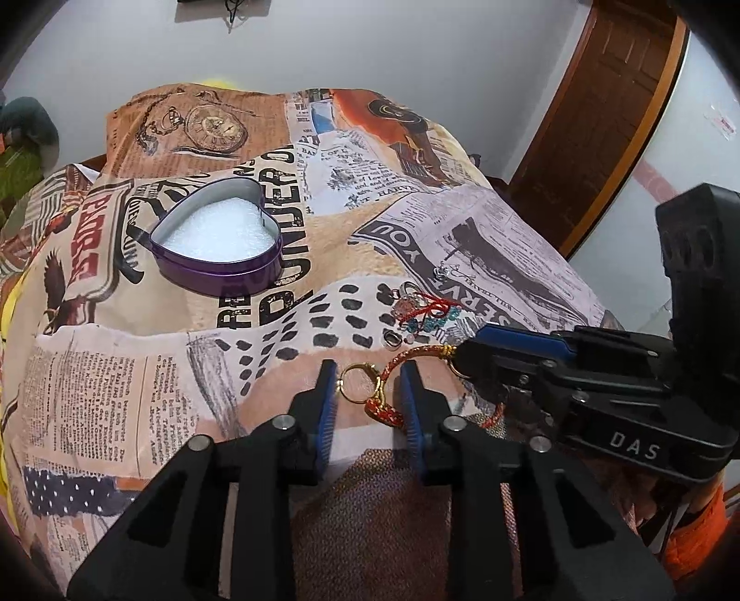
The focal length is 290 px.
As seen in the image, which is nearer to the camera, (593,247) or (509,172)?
(593,247)

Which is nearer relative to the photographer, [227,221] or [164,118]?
[227,221]

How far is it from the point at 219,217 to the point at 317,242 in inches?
3.27

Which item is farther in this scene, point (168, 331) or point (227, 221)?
point (227, 221)

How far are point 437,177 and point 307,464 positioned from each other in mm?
474

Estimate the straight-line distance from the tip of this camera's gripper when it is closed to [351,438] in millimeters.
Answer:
36

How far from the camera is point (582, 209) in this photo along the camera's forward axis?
1.38 meters

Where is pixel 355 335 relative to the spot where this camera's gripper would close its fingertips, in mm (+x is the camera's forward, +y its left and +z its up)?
(11, 7, 16)

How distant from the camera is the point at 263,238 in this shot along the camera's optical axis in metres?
0.19

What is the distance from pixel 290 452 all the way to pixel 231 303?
138 millimetres

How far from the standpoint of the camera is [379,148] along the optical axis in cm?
41.9

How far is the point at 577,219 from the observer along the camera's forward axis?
4.692 ft

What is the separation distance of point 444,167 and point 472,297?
426 mm

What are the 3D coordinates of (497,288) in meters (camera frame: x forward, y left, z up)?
(0.204, -0.098, 0.008)

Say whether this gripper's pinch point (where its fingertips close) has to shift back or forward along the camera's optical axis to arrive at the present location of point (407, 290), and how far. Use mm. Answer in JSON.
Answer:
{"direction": "forward", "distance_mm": 43}

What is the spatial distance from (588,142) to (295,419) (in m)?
2.09

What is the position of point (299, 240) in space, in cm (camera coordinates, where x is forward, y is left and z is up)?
(22.8, 5.9, 4.8)

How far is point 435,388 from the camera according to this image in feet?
0.42

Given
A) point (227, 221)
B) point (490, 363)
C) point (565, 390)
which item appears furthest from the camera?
point (227, 221)

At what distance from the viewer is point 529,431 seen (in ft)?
0.36

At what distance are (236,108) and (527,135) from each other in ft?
6.80

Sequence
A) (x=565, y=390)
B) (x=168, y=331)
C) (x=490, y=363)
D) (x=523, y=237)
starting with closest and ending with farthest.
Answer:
1. (x=565, y=390)
2. (x=490, y=363)
3. (x=168, y=331)
4. (x=523, y=237)

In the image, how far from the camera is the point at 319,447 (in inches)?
2.85

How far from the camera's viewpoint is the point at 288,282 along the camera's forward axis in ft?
0.64

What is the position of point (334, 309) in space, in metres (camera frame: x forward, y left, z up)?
(0.149, 0.019, -0.006)

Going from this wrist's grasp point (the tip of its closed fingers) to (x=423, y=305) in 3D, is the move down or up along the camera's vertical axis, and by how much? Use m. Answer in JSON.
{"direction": "up", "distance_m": 0.030}

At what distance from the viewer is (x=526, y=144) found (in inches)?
66.59
